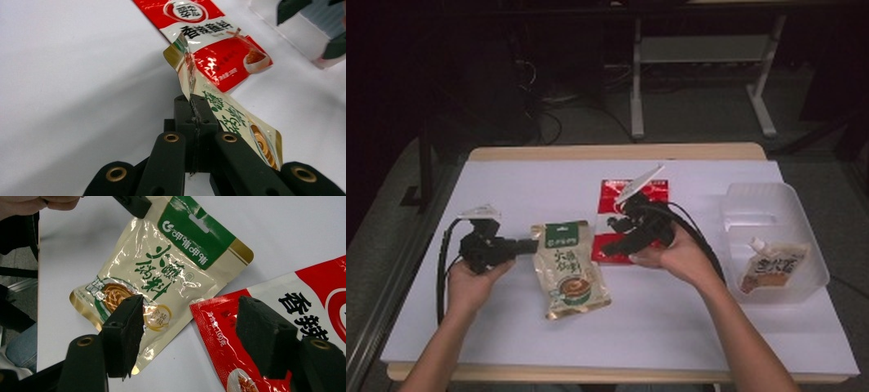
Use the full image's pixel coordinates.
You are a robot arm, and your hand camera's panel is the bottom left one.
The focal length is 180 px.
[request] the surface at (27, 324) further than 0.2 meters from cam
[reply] yes
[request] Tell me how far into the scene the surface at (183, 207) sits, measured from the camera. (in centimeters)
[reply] 17.4
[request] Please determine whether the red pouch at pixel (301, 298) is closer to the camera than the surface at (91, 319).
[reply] yes
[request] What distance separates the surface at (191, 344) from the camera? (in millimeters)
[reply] 189
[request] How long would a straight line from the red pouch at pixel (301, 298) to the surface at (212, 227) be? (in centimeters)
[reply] 11.6
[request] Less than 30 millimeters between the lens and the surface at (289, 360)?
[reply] no
